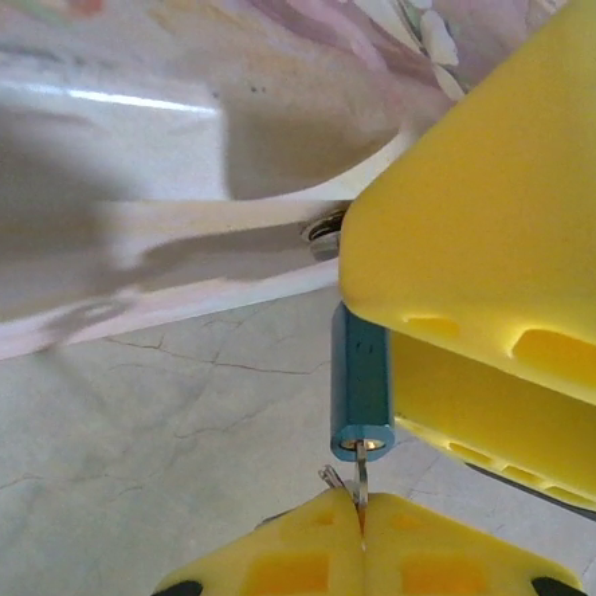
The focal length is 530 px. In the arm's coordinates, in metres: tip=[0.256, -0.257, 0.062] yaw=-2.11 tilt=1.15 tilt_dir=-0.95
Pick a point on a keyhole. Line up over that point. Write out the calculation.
Keyhole: pixel (371, 440)
Going straight down, the gripper lands at: (364, 523)
Gap right in the image ≈ -0.005 m
Gap up in the image ≈ 0.012 m
Image right, in the arm's axes = (cos(yaw), sin(yaw)) = (cos(-2.11), sin(-2.11)) = (-0.513, -0.858)
Image up, in the arm's axes = (-sin(yaw), cos(yaw)) = (0.858, -0.513)
Move = gap right × image right + gap up × image up = -0.005 × (-0.513, -0.858) + 0.012 × (0.858, -0.513) = (0.013, -0.002) m
New position = tip + move = (0.256, -0.257) + (0.013, -0.002) = (0.269, -0.259) m
Distance to move = √(0.013² + (-0.002)²) = 0.013 m
Lined up before moving (within 0.02 m)? 0.013 < 0.02, so yes
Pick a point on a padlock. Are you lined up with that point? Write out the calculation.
Padlock: pixel (361, 383)
Going straight down, the gripper lands at: (364, 523)
Gap right in the image ≈ -0.011 m
Gap up in the image ≈ 0.020 m
Image right, in the arm's axes = (cos(yaw), sin(yaw)) = (cos(-2.11), sin(-2.11)) = (-0.513, -0.858)
Image up, in the arm's axes = (-sin(yaw), cos(yaw)) = (0.858, -0.513)
Move = gap right × image right + gap up × image up = -0.011 × (-0.513, -0.858) + 0.020 × (0.858, -0.513) = (0.023, -0.001) m
New position = tip + move = (0.256, -0.257) + (0.023, -0.001) = (0.279, -0.258) m
Distance to move = √(0.023² + (-0.001)²) = 0.023 m
Lined up (within 0.02 m)? 0.023 ≥ 0.02, so no
